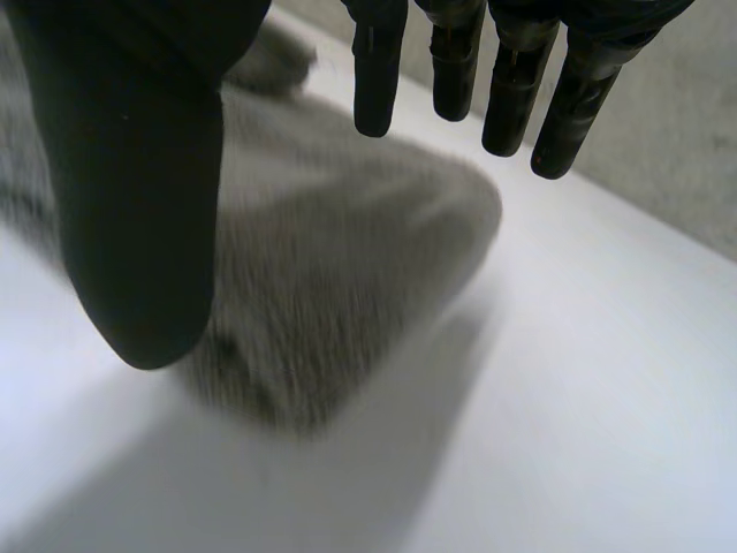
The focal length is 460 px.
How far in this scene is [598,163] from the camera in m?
0.586

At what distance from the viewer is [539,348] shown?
0.210 m

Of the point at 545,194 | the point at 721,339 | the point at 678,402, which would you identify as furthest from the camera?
the point at 545,194

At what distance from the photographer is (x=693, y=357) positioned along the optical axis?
271 millimetres

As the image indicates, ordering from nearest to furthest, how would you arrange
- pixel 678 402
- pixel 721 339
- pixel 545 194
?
pixel 678 402, pixel 721 339, pixel 545 194

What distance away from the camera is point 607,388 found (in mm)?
206

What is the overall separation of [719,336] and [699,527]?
20.2 cm

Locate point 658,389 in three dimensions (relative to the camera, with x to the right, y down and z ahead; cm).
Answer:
(14.6, 5.8, 22.3)

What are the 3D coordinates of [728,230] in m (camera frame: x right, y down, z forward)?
(0.443, -0.051, 0.547)

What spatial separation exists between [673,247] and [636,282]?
205mm

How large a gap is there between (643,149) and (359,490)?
595 mm

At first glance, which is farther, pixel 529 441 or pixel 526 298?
pixel 526 298

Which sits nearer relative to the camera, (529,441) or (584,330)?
(529,441)

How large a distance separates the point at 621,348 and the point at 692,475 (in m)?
0.071

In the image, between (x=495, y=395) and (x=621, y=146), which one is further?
(x=621, y=146)

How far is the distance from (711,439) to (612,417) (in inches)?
2.39

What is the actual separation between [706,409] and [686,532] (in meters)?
0.089

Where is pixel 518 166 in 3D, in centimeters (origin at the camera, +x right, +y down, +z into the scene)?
(16.7, -11.5, 49.0)

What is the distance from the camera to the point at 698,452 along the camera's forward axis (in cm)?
19.8

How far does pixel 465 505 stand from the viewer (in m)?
0.134

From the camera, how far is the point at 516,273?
0.868 feet

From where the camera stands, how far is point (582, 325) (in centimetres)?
24.4

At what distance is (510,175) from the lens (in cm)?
44.3
